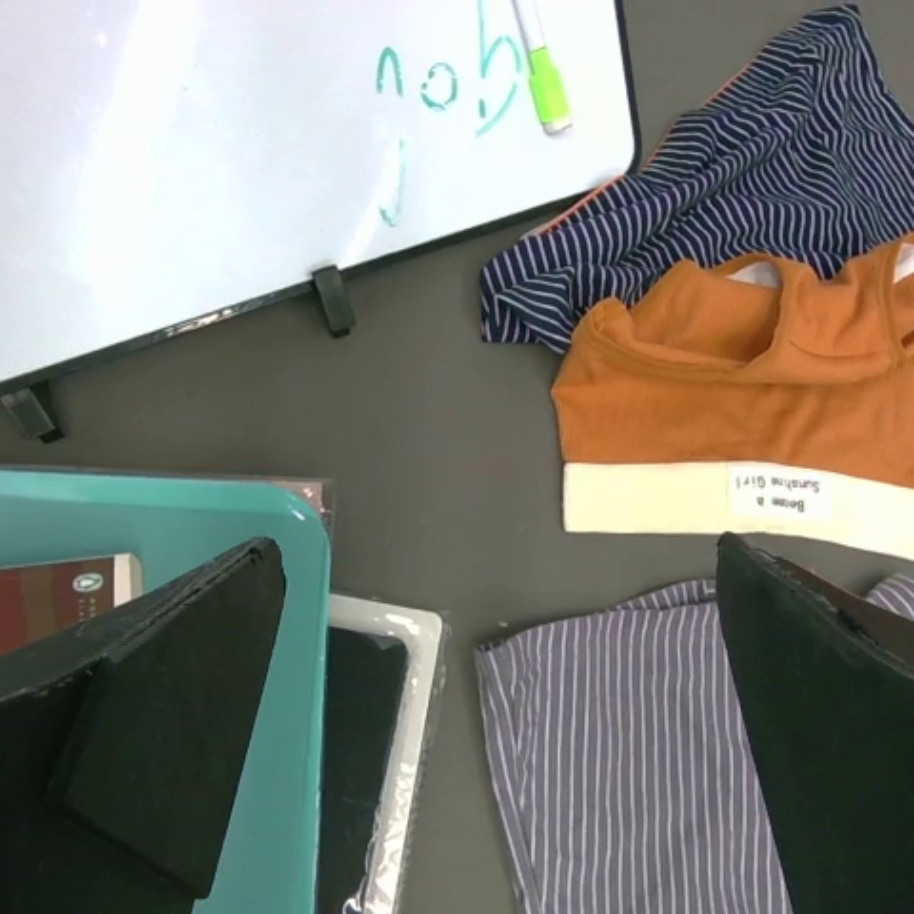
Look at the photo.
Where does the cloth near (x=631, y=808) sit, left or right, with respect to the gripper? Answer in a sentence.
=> In the photo, the cloth near (x=631, y=808) is found to the right of the gripper.
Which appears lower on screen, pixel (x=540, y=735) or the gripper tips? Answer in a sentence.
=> Pixel (x=540, y=735) is lower in the image.
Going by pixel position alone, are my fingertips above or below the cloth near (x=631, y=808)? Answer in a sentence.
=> The fingertips appear above the cloth near (x=631, y=808) in the picture.
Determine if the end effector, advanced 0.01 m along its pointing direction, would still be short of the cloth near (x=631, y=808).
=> Yes
